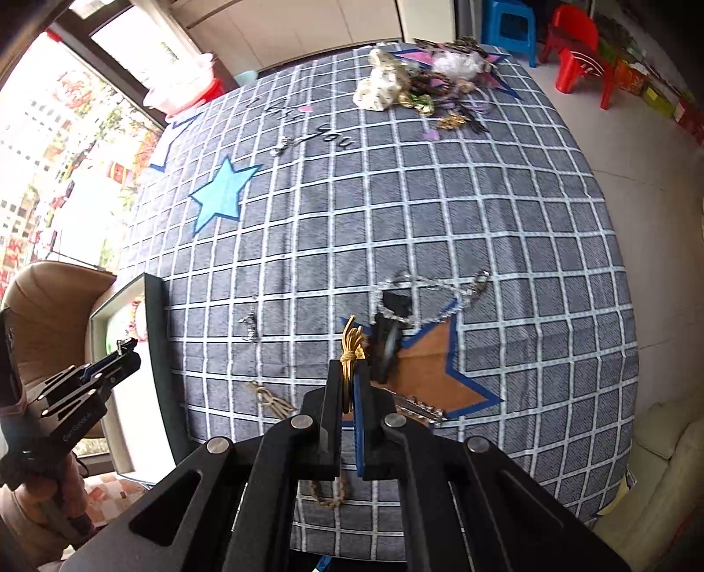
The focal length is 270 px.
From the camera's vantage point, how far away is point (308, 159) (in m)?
0.302

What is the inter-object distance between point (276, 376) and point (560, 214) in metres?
0.352

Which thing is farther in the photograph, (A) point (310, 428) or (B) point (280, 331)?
(B) point (280, 331)

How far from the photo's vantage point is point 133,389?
0.308m

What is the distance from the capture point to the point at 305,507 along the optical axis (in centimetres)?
22.2

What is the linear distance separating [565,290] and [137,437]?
0.600 m

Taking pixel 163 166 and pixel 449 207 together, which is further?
pixel 163 166

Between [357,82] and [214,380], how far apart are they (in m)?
0.464

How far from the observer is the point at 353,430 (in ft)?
0.759

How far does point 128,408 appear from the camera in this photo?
0.307m

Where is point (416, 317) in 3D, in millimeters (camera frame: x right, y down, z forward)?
(64, 16, 236)

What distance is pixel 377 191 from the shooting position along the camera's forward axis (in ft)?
0.886

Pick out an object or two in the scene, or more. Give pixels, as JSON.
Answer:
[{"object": "sunflower bracelet", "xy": [352, 352]}]

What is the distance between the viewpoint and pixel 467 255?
23.5cm

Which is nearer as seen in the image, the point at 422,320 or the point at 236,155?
the point at 422,320

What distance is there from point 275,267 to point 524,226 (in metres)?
0.266

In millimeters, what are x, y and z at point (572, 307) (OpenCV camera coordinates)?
(224, 7, 197)

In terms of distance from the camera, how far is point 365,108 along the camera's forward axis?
29.7 cm
